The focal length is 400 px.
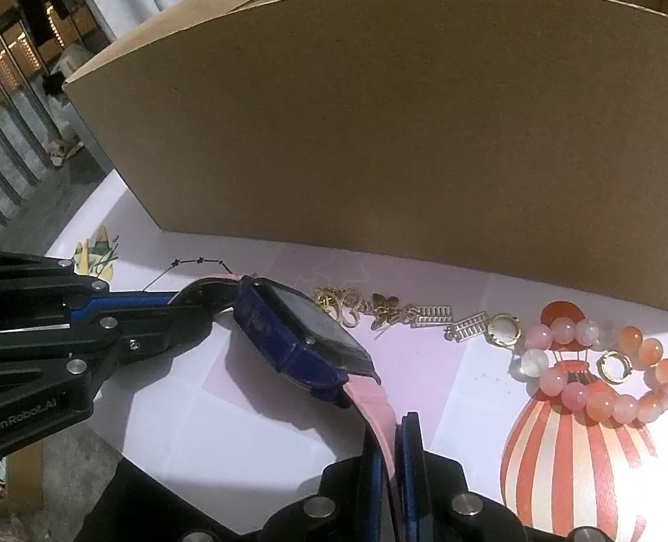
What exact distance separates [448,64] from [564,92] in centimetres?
2.9

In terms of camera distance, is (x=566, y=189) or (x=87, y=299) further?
(x=87, y=299)

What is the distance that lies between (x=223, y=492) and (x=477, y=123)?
14.7 cm

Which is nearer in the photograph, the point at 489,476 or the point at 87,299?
the point at 489,476

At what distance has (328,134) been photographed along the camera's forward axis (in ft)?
0.398

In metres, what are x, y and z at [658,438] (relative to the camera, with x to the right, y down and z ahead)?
(0.108, 0.053, 0.090)

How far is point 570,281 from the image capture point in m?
0.132

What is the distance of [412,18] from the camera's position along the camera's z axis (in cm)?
7.9

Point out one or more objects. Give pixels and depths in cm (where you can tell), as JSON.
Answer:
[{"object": "box", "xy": [457, 134], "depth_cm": 10.3}, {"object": "striped balloon", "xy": [580, 475], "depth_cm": 9.4}, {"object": "pink bead bracelet", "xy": [605, 372]}]

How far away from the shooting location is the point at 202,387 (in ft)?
0.504

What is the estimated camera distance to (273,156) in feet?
0.460

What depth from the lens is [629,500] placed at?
3.25 inches

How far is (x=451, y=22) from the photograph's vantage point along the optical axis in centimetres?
7.6

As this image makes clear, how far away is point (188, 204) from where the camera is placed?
0.190 metres

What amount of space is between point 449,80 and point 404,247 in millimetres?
80

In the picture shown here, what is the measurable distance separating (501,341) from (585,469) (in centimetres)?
5.5

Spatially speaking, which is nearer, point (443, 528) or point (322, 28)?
point (443, 528)

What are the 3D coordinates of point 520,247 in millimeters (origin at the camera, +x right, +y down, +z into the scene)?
(66, -10, 130)
